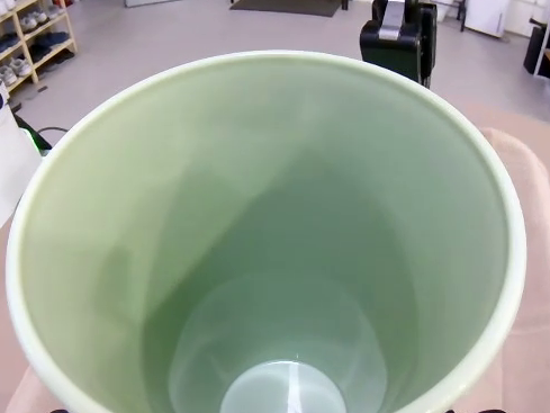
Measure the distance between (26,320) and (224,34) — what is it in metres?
3.01

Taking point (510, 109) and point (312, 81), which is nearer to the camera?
point (312, 81)

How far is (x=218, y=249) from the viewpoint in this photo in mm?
138

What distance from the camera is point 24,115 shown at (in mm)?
2165

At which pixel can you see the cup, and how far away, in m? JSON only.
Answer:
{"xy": [268, 263], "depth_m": 0.147}

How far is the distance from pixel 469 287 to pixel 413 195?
0.104ft

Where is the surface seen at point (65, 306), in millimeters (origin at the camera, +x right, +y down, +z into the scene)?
(-48, 22, 83)

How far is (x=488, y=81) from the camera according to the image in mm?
2308

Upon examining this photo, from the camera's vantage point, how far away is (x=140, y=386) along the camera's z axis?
10.4cm

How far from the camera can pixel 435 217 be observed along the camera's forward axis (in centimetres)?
10.0

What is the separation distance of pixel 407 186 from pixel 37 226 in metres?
0.09

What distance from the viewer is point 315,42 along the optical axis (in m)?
2.63

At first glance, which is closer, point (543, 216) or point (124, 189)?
point (124, 189)

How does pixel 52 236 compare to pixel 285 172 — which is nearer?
pixel 52 236

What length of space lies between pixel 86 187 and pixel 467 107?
0.42 metres

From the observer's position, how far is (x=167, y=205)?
120mm

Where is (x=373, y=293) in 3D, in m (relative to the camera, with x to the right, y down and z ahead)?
(0.034, 0.029, 0.133)

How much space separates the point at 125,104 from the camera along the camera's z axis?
0.10 m
